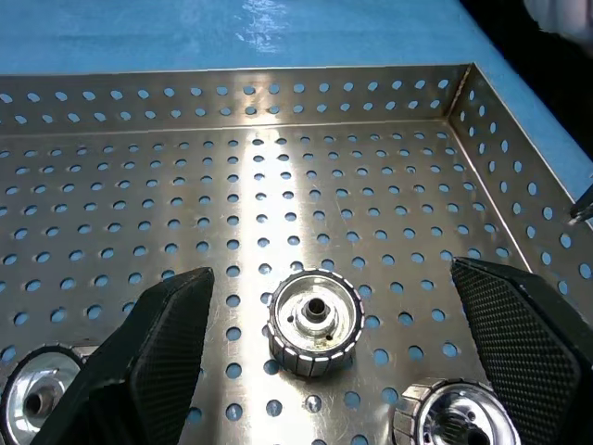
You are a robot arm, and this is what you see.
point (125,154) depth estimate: 23.3 cm.
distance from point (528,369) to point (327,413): 9.7 cm.
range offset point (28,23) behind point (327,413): 19.5 cm.
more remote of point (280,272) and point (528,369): Point (280,272).
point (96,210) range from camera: 20.7 cm.
